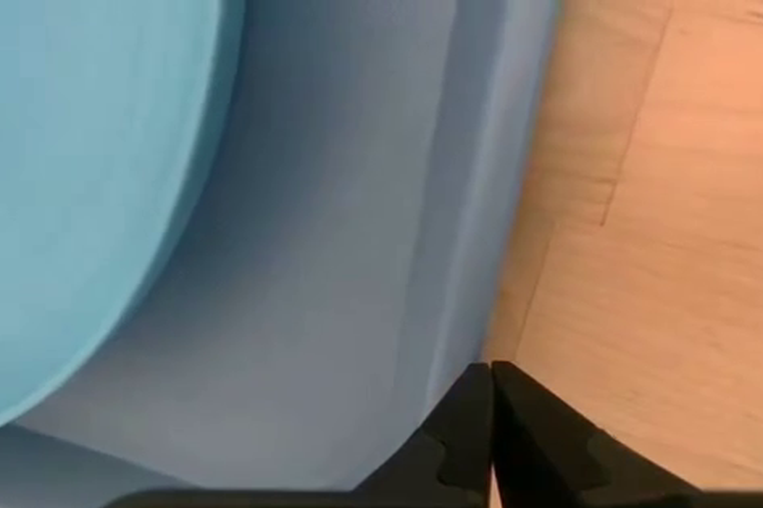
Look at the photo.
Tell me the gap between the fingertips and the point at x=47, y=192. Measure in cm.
About 12.3 centimeters straight-line.
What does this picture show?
A close view from above of a round, smooth object in a shallow tray-like container on a wooden surface, with dark gripper fingers at the bottom edge.
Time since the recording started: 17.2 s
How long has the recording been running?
17.2 seconds
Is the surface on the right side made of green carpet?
No, it's light brown wood.
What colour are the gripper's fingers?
The gripper's fingers are black.
